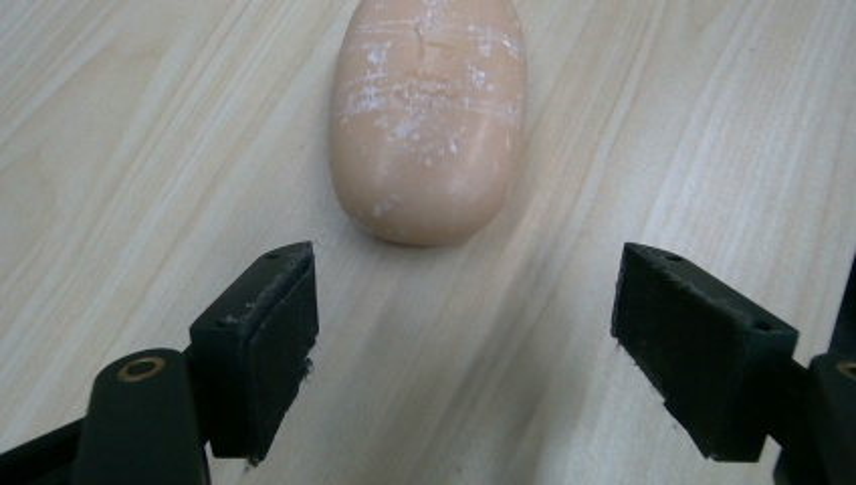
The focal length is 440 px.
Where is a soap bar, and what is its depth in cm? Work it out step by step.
Position in the image: (431, 118)
Edges: (330, 123), (521, 123)
Span in the image = 521 - 330 = 191 px
Physical span: about 5.5 cm
Depth = focal length * physical span / span in the image = 440 * 5.5 / 191 = 12.7 cm
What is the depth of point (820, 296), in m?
0.131
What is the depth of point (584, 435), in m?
0.123
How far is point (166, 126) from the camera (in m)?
0.150
